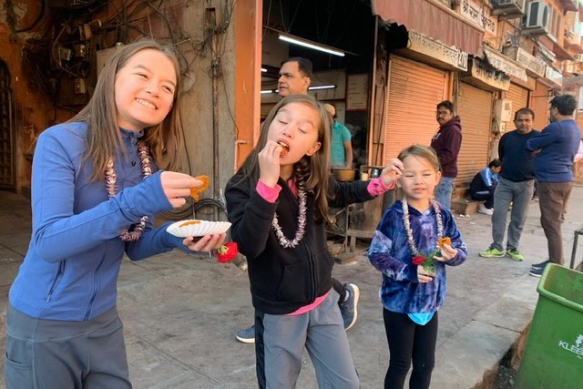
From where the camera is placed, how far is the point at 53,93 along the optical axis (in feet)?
26.3

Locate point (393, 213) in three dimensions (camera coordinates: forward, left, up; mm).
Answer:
(2424, -608, -114)

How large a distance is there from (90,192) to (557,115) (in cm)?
562

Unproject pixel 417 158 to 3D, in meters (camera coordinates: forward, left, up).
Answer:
(2.41, -0.74, 0.21)

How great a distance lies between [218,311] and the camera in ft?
12.6

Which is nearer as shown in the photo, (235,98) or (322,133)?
(322,133)

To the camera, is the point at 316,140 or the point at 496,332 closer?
the point at 316,140

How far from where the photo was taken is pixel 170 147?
1.78m

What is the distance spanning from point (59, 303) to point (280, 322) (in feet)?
2.91

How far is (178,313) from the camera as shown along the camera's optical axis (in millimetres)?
3738

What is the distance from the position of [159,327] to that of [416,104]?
768cm

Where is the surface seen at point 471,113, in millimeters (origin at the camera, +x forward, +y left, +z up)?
(11430, -5036, 2269)

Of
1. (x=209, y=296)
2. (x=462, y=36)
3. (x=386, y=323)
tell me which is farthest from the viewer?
(x=462, y=36)

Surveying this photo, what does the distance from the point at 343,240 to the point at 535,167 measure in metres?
2.72

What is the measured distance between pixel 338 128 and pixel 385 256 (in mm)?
3682

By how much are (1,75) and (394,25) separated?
7530 mm

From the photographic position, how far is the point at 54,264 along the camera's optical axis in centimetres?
140

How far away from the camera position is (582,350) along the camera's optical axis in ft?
8.23

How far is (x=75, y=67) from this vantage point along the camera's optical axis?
7.47 m

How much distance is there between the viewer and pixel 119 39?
6.40m

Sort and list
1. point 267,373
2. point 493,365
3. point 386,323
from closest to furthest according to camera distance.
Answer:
1. point 267,373
2. point 386,323
3. point 493,365

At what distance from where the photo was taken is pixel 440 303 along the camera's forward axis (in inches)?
92.0
